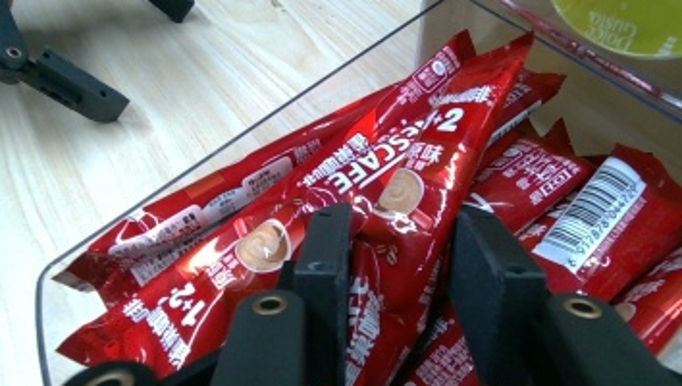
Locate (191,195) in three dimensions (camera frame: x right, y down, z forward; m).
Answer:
(-0.041, 0.001, 0.118)

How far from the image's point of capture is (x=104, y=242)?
0.107m

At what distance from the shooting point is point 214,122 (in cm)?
23.7

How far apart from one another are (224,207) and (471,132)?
0.071 meters

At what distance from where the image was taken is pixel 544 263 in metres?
0.098

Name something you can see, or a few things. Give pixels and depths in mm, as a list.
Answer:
- drawer (286, 112): 238 mm

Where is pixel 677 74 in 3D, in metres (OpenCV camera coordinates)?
(0.073, -0.026, 0.088)

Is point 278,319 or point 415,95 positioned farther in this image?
point 415,95

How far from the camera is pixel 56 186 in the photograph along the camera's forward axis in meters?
0.211

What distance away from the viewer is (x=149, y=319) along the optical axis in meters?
0.105

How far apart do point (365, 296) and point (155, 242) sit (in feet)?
0.207

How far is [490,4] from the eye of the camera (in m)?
0.129

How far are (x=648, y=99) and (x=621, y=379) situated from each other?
8.1cm

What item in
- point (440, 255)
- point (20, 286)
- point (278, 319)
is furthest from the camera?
point (20, 286)

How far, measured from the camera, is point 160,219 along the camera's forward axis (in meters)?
0.114

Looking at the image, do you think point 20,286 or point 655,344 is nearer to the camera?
point 655,344

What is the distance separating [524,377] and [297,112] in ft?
0.637

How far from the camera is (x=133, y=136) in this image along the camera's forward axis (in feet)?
0.761
